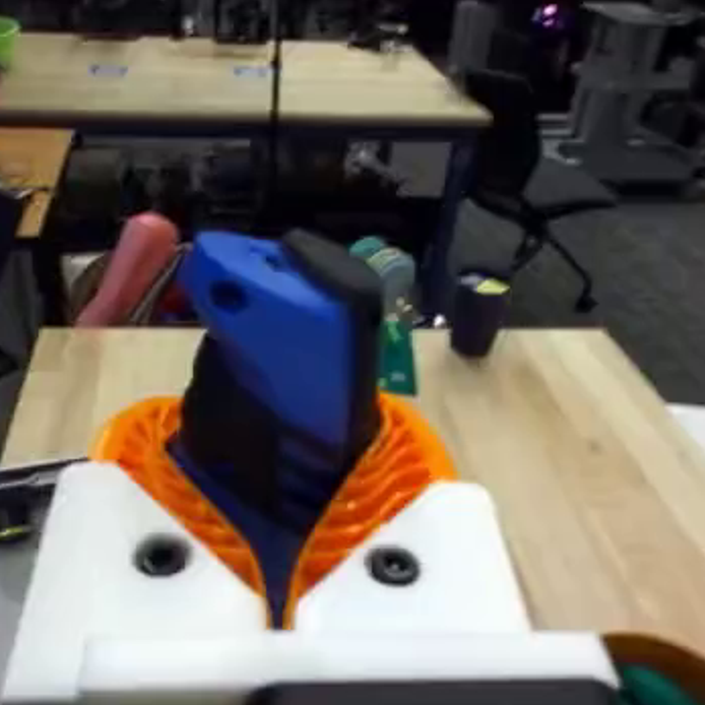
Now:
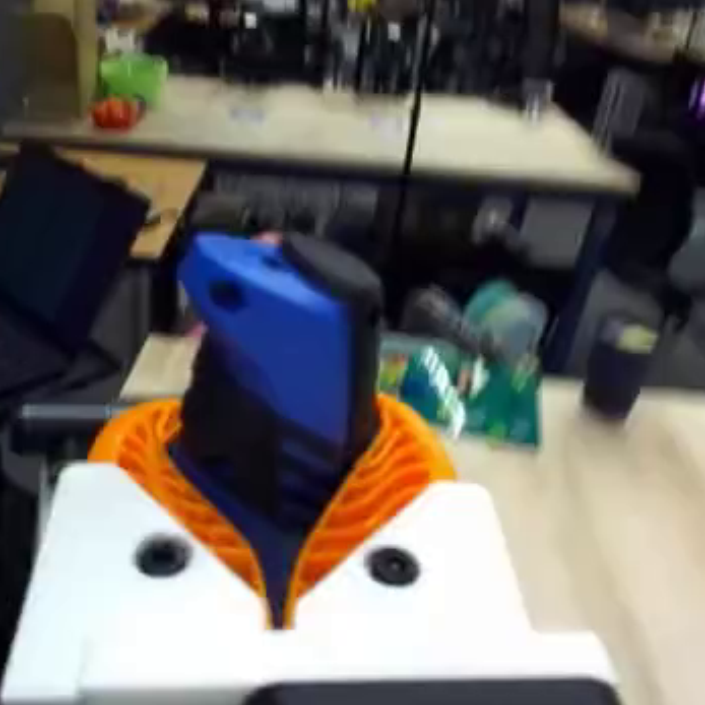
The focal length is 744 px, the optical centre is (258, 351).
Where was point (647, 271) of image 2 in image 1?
[505, 199]
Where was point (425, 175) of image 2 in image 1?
[292, 125]
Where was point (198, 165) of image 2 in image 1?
[65, 132]
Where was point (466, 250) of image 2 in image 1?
[339, 192]
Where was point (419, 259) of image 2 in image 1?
[295, 205]
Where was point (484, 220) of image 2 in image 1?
[353, 156]
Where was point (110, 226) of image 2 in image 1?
out of view
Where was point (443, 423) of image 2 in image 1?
hidden
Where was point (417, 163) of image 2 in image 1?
[283, 115]
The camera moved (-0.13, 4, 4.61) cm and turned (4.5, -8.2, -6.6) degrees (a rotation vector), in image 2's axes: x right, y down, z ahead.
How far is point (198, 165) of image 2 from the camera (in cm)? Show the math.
In image 1: (65, 132)
Lens distortion: small
Without the rotation = (65, 132) rotated by (-4.5, 8.2, 6.6) degrees = (200, 185)
Disparity in y = 185 - 165 = 20 px
Pixels from centre = 185 - 351 = -166 px
Depth = (focal length × move down - pixels from centre × move ahead) / disparity = (744 × 4 - (-166) × 4.61) / 20 = (2976 - (-765.26)) / 20 = 3741.26 / 20 = 187.1 cm
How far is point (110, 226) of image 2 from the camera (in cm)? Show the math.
In image 1: out of view, so can't triangulate
Depth by eye ≈ 88.1 cm
